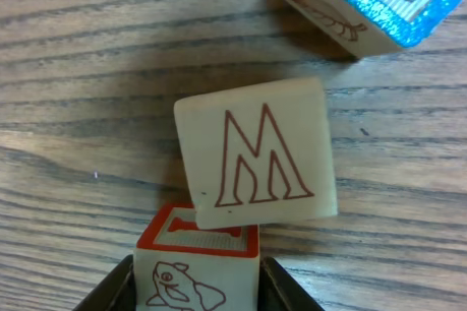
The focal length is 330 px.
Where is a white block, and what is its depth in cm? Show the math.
Location: (254, 135)
Endpoints: (185, 166), (330, 144)
Size in pixels = sqrt((330 - 185)**2 + (166 - 144)**2) = 147 px
Real size ~ 3.0 cm
Distance = focal length * real size / size in pixels = 330 * 3.0 / 147 = 6.7 cm
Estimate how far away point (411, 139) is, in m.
0.089
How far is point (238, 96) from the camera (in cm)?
6.6
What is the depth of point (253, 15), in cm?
8.9
